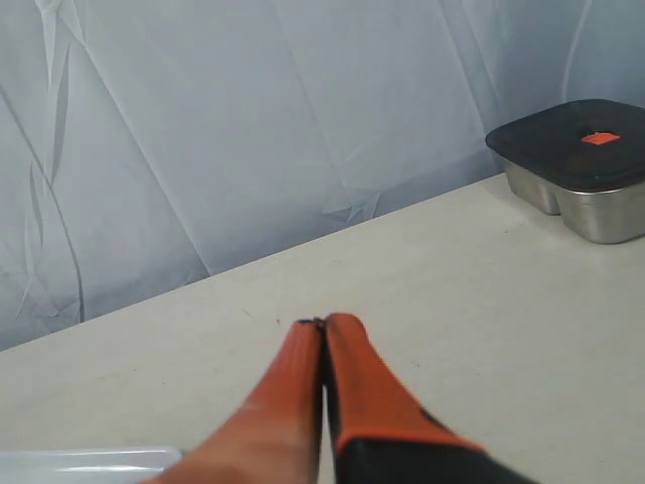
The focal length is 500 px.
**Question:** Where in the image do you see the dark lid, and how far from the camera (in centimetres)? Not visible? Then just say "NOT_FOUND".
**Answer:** (578, 166), 49 centimetres

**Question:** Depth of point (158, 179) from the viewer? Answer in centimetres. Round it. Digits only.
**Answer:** 74

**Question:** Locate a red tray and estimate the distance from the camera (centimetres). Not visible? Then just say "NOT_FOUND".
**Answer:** NOT_FOUND

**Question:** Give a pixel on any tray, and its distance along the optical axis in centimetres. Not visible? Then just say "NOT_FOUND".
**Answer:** (91, 462), 44 centimetres

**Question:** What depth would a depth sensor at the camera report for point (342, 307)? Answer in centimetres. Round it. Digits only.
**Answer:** 53

